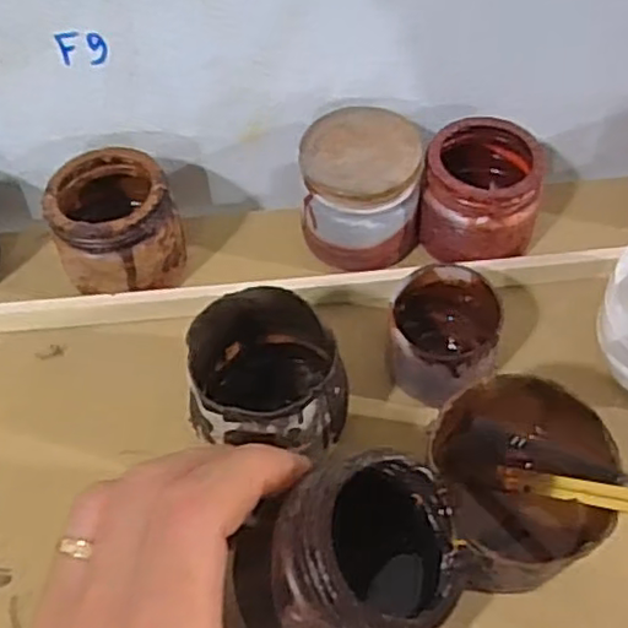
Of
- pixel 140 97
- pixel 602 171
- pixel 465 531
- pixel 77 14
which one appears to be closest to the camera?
pixel 465 531

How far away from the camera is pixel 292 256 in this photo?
0.400 metres

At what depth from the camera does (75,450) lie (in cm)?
33.4

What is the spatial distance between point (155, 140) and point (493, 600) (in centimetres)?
25.4

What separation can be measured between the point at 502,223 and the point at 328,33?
4.62 inches

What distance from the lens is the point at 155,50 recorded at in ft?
1.104

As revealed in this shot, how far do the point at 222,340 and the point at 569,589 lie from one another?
6.46 inches

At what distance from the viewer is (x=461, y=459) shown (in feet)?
0.985

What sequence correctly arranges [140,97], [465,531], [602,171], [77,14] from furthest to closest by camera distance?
[602,171] → [140,97] → [77,14] → [465,531]

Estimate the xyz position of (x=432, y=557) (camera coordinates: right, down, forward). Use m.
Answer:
(0.037, 0.076, 0.243)

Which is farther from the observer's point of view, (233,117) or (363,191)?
(233,117)

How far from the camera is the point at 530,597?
287 millimetres

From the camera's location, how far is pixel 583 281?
366 mm

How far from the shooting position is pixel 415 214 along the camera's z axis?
1.193ft

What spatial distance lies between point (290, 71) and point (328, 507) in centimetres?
21.4

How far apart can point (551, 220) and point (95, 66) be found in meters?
0.236

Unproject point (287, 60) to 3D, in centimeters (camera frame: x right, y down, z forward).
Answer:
(-1.2, -11.8, 34.6)

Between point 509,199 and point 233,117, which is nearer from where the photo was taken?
point 509,199

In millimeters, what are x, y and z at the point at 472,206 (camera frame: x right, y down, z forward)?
(71, -48, 332)

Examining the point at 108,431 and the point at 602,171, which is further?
the point at 602,171

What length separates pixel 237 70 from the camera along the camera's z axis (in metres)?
0.349

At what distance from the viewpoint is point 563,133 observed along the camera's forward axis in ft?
1.281

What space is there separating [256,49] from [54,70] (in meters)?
0.092
